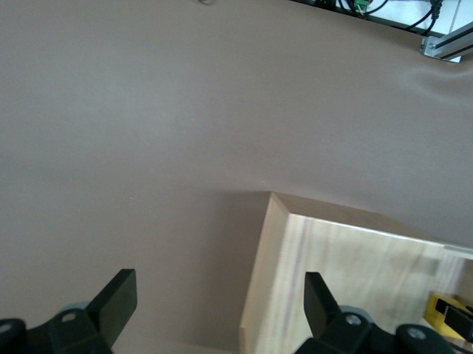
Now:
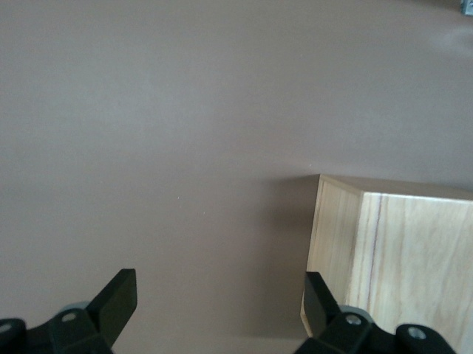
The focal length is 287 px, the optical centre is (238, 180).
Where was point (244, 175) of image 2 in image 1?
[197, 183]
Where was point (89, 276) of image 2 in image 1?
[35, 265]
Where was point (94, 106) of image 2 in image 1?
[59, 101]
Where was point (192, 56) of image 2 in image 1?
[158, 64]
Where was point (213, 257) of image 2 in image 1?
[159, 261]
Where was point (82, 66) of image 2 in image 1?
[51, 61]
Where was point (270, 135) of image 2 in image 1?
[226, 148]
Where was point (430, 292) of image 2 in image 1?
hidden
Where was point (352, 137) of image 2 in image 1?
[306, 159]
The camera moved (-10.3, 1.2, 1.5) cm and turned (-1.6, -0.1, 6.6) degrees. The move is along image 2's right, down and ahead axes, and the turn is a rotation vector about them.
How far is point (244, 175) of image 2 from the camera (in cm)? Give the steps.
Same point in image 1: (197, 183)
Lens distortion: small
With the camera's turn undone = (197, 183) rotated by (1.6, 0.1, -6.6) degrees = (198, 180)
Shift in x = 198 - 244 = -46 px
Pixels from centre = 198 - 238 = -40 px
Depth = (focal length · move right - pixels from centre · move ahead) / shift = (287 · (-10.3) - (-40) · 1.5) / (-46) = (-2956.1 - (-60)) / (-46) = -2896.1 / (-46) = 63.0 cm
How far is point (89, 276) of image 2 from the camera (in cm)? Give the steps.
Same point in image 1: (35, 265)
Lens distortion: small
With the camera's turn undone = (35, 265) rotated by (1.6, 0.1, -6.6) degrees = (48, 279)
Shift in x = 48 - 89 = -41 px
Pixels from centre = 48 - 238 = -190 px
Depth = (focal length · move right - pixels from centre · move ahead) / shift = (287 · (-10.3) - (-190) · 1.5) / (-41) = (-2956.1 - (-285)) / (-41) = -2671.1 / (-41) = 65.1 cm
